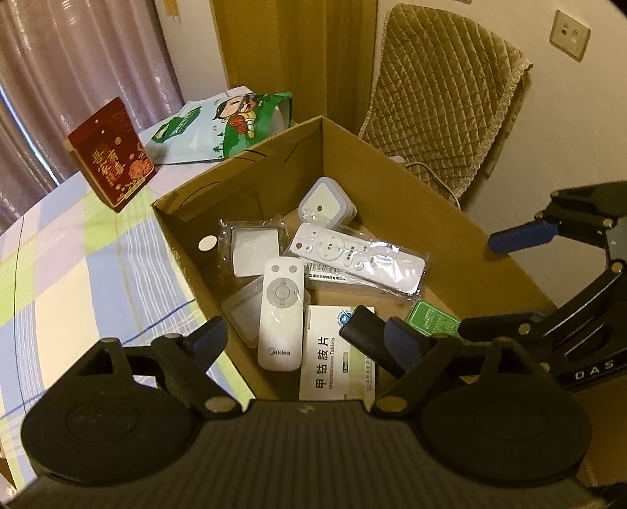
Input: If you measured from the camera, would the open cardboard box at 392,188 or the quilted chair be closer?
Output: the open cardboard box
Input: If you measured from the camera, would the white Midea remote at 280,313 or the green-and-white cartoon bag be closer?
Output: the white Midea remote
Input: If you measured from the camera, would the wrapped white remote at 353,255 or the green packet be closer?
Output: the green packet
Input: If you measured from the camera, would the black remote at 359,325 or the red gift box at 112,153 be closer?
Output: the black remote
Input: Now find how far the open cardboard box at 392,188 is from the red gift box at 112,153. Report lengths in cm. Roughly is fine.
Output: around 41 cm
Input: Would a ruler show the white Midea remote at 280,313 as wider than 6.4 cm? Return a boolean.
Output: false
